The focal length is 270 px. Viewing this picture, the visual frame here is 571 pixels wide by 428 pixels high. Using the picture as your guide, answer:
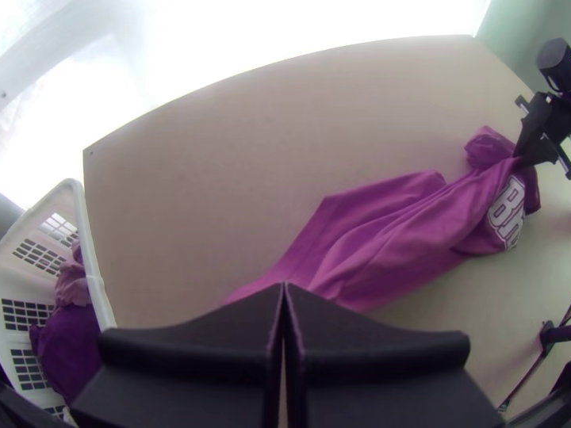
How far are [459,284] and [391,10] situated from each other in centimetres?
77.7

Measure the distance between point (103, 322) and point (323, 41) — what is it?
2.637ft

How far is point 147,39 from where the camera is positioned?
1.456ft

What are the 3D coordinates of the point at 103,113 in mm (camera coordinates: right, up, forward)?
(-443, 248, 528)

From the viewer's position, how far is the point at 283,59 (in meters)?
0.52

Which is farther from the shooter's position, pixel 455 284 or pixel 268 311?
pixel 455 284

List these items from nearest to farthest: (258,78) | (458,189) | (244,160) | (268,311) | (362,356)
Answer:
(362,356)
(268,311)
(458,189)
(244,160)
(258,78)

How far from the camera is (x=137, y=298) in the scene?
1.072 ft

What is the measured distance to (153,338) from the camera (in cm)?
4.4

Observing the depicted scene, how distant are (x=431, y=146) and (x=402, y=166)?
84 mm

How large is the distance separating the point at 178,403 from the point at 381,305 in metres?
0.33

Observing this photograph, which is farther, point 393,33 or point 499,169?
point 393,33

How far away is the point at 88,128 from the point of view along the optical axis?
531 millimetres

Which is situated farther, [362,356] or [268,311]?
[268,311]

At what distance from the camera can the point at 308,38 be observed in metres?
0.62

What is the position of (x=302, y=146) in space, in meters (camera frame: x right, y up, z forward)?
(0.027, 0.107, 0.423)

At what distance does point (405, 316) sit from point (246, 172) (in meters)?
0.30

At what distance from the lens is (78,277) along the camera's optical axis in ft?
1.46

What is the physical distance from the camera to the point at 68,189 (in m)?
0.40

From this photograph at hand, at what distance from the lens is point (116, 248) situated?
357 millimetres

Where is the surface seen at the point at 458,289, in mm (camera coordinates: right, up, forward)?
(248, -107, 325)

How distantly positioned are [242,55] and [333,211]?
48.1cm

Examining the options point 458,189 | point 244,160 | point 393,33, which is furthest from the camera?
point 393,33
